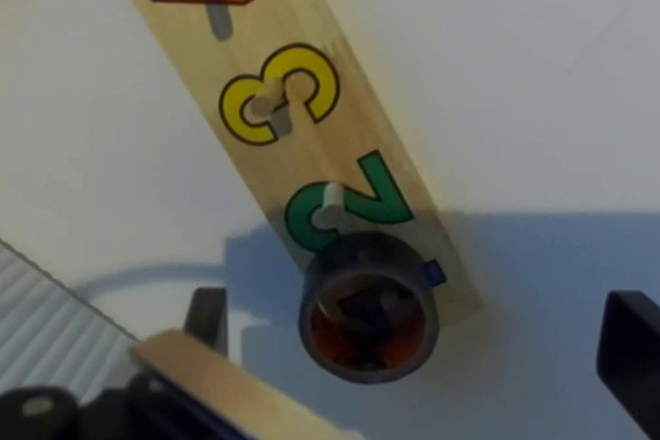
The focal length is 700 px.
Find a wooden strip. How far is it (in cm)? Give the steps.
Pixel: (245, 27)
Edges: (212, 127), (348, 43)
Size in pixels = sqrt((348 - 212)^2 + (127 - 43)^2) = 160 px
Actual size ≈ 5.3 cm
Distance from the camera = focal length * actual size / size in pixels = 700 * 5.3 / 160 = 23.2 cm
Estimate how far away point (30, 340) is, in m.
0.239
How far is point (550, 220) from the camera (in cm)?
24.6
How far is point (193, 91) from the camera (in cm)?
23.3
